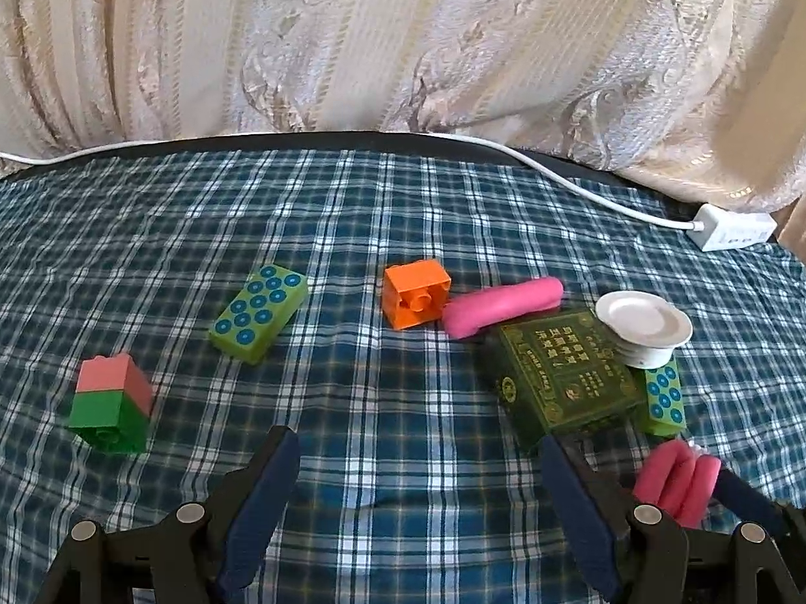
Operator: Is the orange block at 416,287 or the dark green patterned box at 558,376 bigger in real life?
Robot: dark green patterned box
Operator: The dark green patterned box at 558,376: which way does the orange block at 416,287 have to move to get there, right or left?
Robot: right
